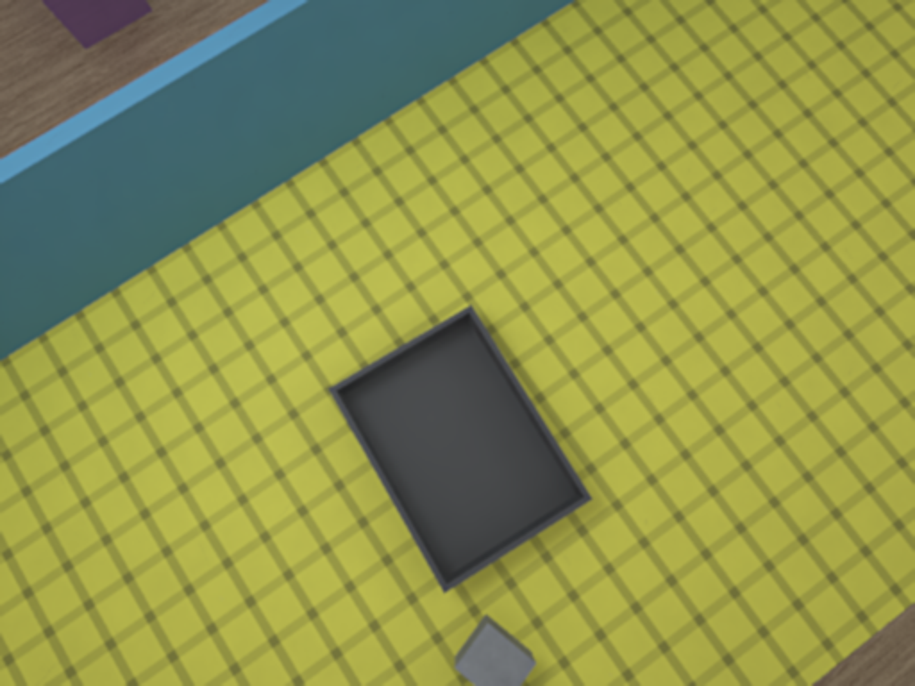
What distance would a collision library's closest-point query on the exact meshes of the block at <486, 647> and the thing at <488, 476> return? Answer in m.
~0.052 m

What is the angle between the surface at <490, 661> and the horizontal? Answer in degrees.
~0 degrees

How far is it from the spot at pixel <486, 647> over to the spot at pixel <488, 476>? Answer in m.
~0.184 m

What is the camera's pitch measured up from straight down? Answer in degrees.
~11 degrees

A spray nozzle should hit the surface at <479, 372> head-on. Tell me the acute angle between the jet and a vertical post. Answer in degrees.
~0 degrees

